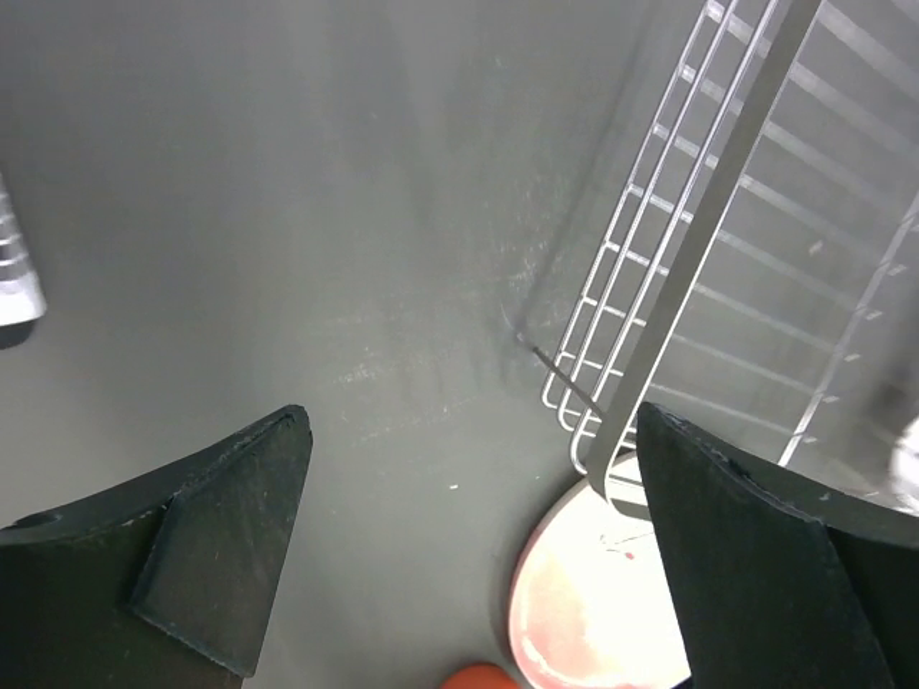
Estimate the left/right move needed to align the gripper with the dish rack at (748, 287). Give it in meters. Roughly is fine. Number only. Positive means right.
0.17
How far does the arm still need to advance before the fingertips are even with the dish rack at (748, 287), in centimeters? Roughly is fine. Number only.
17
